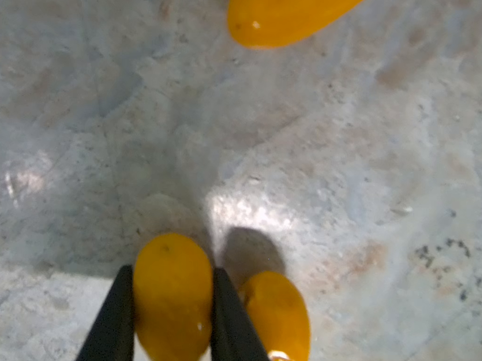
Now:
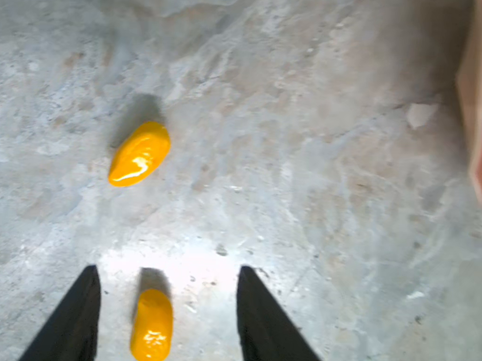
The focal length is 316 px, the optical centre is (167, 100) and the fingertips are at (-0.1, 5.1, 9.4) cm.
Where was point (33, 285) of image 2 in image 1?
[31, 250]
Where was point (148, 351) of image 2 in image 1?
out of view
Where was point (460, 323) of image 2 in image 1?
out of view
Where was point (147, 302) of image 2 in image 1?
[267, 301]
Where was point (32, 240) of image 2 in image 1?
[27, 164]
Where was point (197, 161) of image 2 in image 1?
[404, 17]
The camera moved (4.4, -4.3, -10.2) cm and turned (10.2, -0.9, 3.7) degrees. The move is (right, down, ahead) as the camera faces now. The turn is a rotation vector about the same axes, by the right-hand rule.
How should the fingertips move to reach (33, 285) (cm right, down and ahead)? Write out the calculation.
Match in image 1: (31, 250)
Lens distortion: small, but non-square pixels can throw off triangulation
Estimated depth ≈ 18.8 cm
Right of the camera ≈ -8.0 cm
Down from the camera ≈ 10.3 cm
From the fingertips = (right, down, depth) - fingertips = (-8.0, 10.3, 18.8) - (-0.1, 5.1, 9.4) = (-7.9, 5.2, 9.4) cm
If I closed now, would that point be between the fingertips? no
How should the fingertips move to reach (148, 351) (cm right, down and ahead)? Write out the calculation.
Match in image 1: out of view, so can't triangulate
Estimated depth ≈ 17.6 cm
Right of the camera ≈ -1.0 cm
Down from the camera ≈ 13.1 cm
From the fingertips = (right, down, depth) - fingertips = (-1.0, 13.1, 17.6) - (-0.1, 5.1, 9.4) = (-0.9, 8.0, 8.2) cm
If I closed now, would that point be between the fingertips? no
